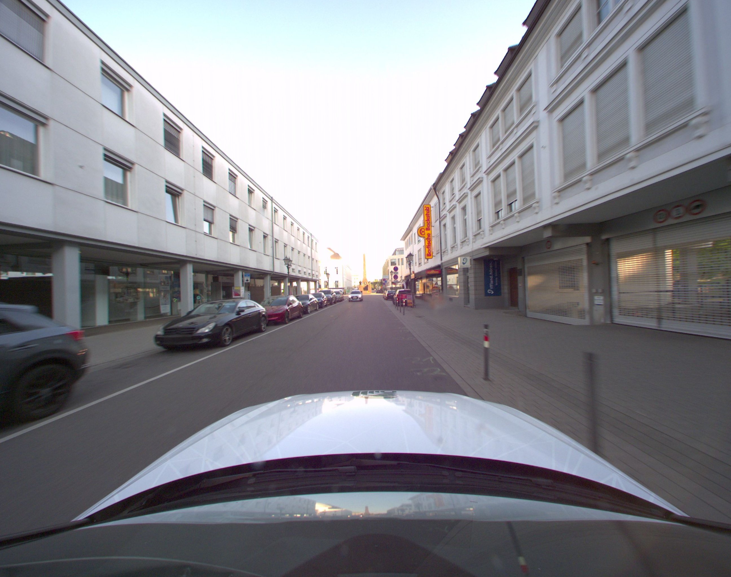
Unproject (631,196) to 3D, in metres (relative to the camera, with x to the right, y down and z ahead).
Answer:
(6.84, -2.34, 7.17)

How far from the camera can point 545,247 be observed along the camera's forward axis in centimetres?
1352

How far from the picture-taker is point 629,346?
250 inches

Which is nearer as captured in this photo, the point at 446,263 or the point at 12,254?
the point at 12,254

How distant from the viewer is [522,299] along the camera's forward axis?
15.7 metres

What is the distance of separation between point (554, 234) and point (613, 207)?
2.10m

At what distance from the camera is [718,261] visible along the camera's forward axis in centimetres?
676

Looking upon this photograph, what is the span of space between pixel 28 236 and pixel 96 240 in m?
1.80

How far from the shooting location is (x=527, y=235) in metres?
12.4

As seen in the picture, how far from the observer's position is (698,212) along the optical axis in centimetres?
712

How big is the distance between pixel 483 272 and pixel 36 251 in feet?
72.3

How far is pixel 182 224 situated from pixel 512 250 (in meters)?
18.8

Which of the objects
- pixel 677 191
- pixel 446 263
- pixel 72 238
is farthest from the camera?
pixel 446 263

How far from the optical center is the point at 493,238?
15.0 metres

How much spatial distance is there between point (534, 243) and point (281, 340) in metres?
13.4

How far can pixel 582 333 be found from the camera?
814cm

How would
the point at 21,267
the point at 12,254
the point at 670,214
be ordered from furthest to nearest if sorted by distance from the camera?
the point at 21,267 → the point at 12,254 → the point at 670,214

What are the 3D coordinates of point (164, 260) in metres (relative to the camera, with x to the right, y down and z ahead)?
(-11.59, -1.47, 15.40)

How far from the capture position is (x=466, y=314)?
15348mm

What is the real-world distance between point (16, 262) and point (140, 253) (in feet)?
20.5

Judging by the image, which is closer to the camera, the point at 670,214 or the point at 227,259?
the point at 670,214

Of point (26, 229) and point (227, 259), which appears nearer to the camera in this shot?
point (26, 229)

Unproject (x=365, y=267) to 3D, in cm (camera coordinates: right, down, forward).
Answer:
(-163, -554, 7883)
